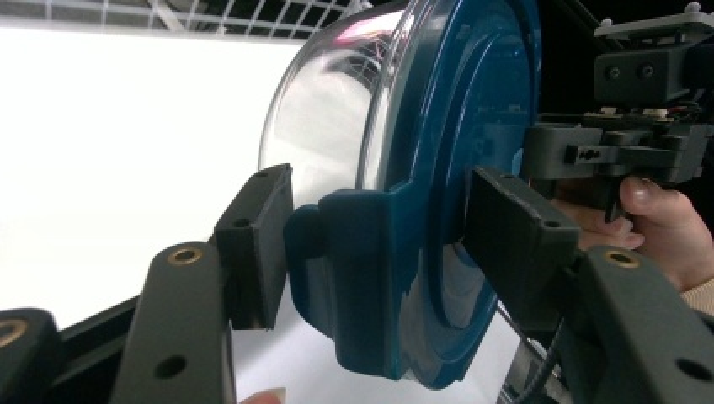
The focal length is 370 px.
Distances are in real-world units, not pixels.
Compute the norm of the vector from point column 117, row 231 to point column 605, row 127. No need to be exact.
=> 39 cm
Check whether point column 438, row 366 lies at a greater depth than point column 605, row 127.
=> no
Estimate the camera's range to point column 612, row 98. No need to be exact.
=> 23 cm
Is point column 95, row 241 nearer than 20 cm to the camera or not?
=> no
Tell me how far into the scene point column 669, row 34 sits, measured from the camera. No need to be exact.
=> 21 cm
